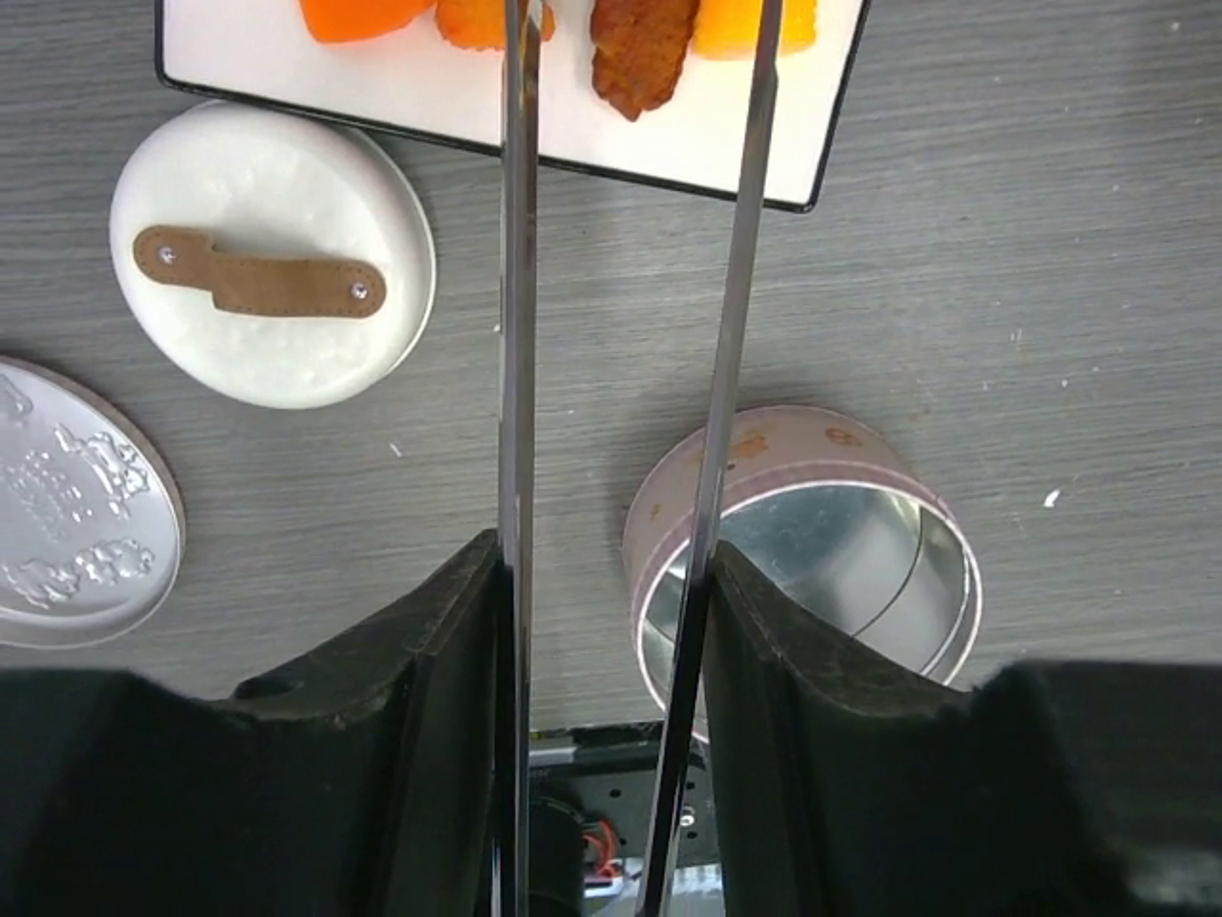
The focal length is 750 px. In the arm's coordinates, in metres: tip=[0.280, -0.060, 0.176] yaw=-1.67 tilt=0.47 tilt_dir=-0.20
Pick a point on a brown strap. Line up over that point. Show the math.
Brown strap: pixel (277, 287)
Where the gripper would land: (582, 340)
Offset right in the picture ≈ -0.100 m
Offset up in the picture ≈ 0.027 m
Picture right, in the arm's axes = (cos(yaw), sin(yaw)) = (cos(-1.67), sin(-1.67)) = (-0.099, -0.995)
Picture up, in the arm's axes = (-sin(yaw), cos(yaw)) = (0.995, -0.099)
Move = offset right × picture right + offset up × picture up = -0.100 × (-0.099, -0.995) + 0.027 × (0.995, -0.099) = (0.037, 0.097) m
Goal = tip + move = (0.280, -0.060) + (0.037, 0.097) = (0.317, 0.037) m
Distance to move = √(0.037² + 0.097²) = 0.104 m
Lined up to begin with (within 0.02 m)? 0.104 ≥ 0.02, so no
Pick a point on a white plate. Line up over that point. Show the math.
White plate: pixel (235, 48)
Where the gripper would land: (582, 340)
Offset right in the picture ≈ -0.107 m
Offset up in the picture ≈ 0.098 m
Picture right, in the arm's axes = (cos(yaw), sin(yaw)) = (cos(-1.67), sin(-1.67)) = (-0.099, -0.995)
Picture up, in the arm's axes = (-sin(yaw), cos(yaw)) = (0.995, -0.099)
Move = offset right × picture right + offset up × picture up = -0.107 × (-0.099, -0.995) + 0.098 × (0.995, -0.099) = (0.108, 0.097) m
Goal = tip + move = (0.280, -0.060) + (0.108, 0.097) = (0.388, 0.037) m
Distance to move = √(0.108² + 0.097²) = 0.145 m
Lined up to begin with (within 0.02 m)? 0.145 ≥ 0.02, so no
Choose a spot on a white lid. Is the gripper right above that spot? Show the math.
White lid: pixel (273, 182)
Where the gripper would land: (582, 340)
Offset right in the picture ≈ -0.101 m
Offset up in the picture ≈ 0.059 m
Picture right, in the arm's axes = (cos(yaw), sin(yaw)) = (cos(-1.67), sin(-1.67)) = (-0.099, -0.995)
Picture up, in the arm's axes = (-sin(yaw), cos(yaw)) = (0.995, -0.099)
Move = offset right × picture right + offset up × picture up = -0.101 × (-0.099, -0.995) + 0.059 × (0.995, -0.099) = (0.069, 0.095) m
Goal = tip + move = (0.280, -0.060) + (0.069, 0.095) = (0.349, 0.035) m
Distance to move = √(0.069² + 0.095²) = 0.117 m
Lined up (within 0.02 m)? 0.117 ≥ 0.02, so no
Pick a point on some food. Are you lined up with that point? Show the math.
Food: pixel (642, 37)
Where the gripper would land: (582, 340)
Offset right in the picture ≈ 0.018 m
Offset up in the picture ≈ 0.102 m
Picture right, in the arm's axes = (cos(yaw), sin(yaw)) = (cos(-1.67), sin(-1.67)) = (-0.099, -0.995)
Picture up, in the arm's axes = (-sin(yaw), cos(yaw)) = (0.995, -0.099)
Move = offset right × picture right + offset up × picture up = 0.018 × (-0.099, -0.995) + 0.102 × (0.995, -0.099) = (0.100, -0.028) m
Goal = tip + move = (0.280, -0.060) + (0.100, -0.028) = (0.380, -0.088) m
Distance to move = √(0.100² + (-0.028)²) = 0.104 m
Lined up (within 0.02 m)? 0.104 ≥ 0.02, so no
